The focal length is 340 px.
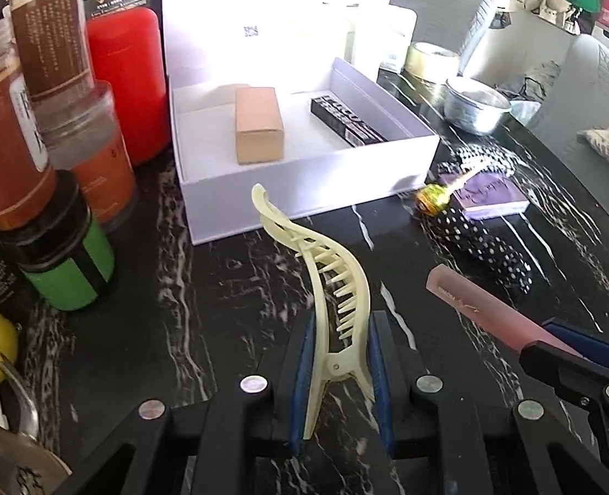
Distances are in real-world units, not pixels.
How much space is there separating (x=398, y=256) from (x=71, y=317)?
0.259m

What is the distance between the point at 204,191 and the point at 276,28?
11.32 inches

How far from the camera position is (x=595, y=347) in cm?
10.3

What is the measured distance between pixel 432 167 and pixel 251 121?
196 mm

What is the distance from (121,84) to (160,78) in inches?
2.06

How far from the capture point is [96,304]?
21.4 cm

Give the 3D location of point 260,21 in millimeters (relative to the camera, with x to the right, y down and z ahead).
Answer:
(-65, -292, 364)

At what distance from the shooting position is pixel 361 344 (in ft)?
0.385

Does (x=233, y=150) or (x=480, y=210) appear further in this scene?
(x=233, y=150)

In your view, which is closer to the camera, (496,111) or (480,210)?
(480,210)

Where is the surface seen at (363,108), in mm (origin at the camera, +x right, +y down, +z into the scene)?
(68, -165, 371)

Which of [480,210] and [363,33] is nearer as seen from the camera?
[480,210]

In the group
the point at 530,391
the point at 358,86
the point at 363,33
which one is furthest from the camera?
the point at 363,33

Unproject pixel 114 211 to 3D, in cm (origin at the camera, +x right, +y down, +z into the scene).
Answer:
(-16.1, -2.8, 25.1)

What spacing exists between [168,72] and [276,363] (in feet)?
1.227

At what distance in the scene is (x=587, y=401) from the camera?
86mm

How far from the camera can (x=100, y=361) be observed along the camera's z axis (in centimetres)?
18.7

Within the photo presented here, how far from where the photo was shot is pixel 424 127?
28.5 centimetres

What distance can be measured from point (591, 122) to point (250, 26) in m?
0.624

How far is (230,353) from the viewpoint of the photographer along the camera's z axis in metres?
0.202

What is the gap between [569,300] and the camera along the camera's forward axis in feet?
0.751

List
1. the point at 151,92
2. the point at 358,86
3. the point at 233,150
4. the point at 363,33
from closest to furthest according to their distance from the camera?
the point at 151,92 < the point at 233,150 < the point at 358,86 < the point at 363,33

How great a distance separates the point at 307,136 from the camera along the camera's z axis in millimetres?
353
